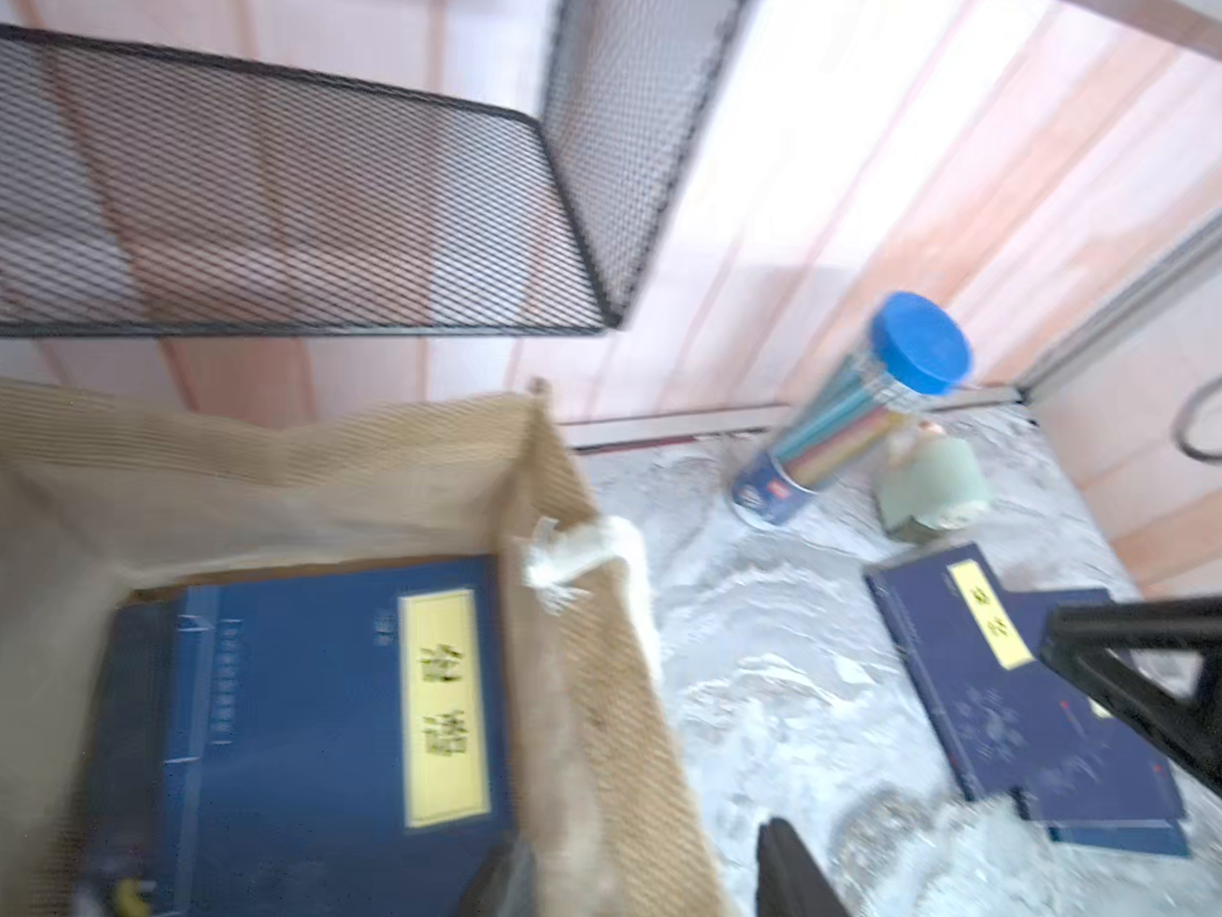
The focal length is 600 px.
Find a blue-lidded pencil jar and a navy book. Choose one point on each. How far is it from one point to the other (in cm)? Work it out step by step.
Blue-lidded pencil jar: pixel (906, 364), depth ≈ 35.1 cm
Navy book: pixel (334, 808), depth ≈ 24.5 cm
Gap across the image ≈ 33.9 cm
Depth gap = 35.1 − 24.5 = 10.6 cm
Straight-line distance = √(gap across the image² + depth gap²) = √(33.9² + 10.6²) = 35.5 cm
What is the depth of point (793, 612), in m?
0.49
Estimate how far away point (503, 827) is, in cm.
25.2
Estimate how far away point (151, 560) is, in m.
0.24
